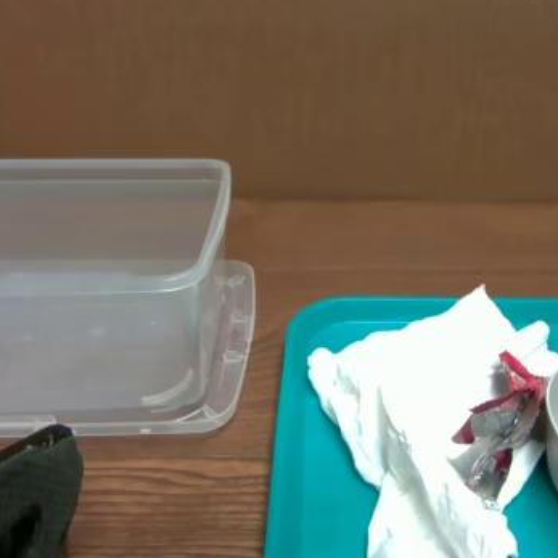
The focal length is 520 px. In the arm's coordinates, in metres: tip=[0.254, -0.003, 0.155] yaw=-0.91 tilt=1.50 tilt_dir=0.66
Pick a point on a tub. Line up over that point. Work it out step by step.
Tub: pixel (18, 285)
Spot straight below the gripper: below the image
Gap right in the image: about -0.150 m
Gap up in the image: about 0.149 m
Image right, in the arm's axes = (cos(yaw), sin(yaw)) = (cos(-0.91), sin(-0.91)) = (0.614, -0.790)
Image up, in the arm's axes = (-sin(yaw), cos(yaw)) = (0.790, 0.614)
Move = gap right * image right + gap up * image up = -0.150 * (0.614, -0.790) + 0.149 * (0.790, 0.614) = (0.026, 0.210) m
Target = tip + move = (0.254, -0.003) + (0.026, 0.210) = (0.280, 0.207) m
Distance to move = sqrt(0.026^2 + 0.210^2) = 0.212 m
Lined up already (within 0.02 m)? 0.212 >= 0.02, so no
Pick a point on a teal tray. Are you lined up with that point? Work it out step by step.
Teal tray: pixel (314, 462)
Spot straight below the gripper: below the image
Gap right in the image: about -0.003 m
Gap up in the image: about 0.129 m
Image right, in the arm's axes = (cos(yaw), sin(yaw)) = (cos(-0.91), sin(-0.91)) = (0.614, -0.790)
Image up, in the arm's axes = (-sin(yaw), cos(yaw)) = (0.790, 0.614)
Move = gap right * image right + gap up * image up = -0.003 * (0.614, -0.790) + 0.129 * (0.790, 0.614) = (0.100, 0.082) m
Target = tip + move = (0.254, -0.003) + (0.100, 0.082) = (0.354, 0.079) m
Distance to move = sqrt(0.100^2 + 0.082^2) = 0.129 m
Lined up (within 0.02 m)? 0.129 >= 0.02, so no
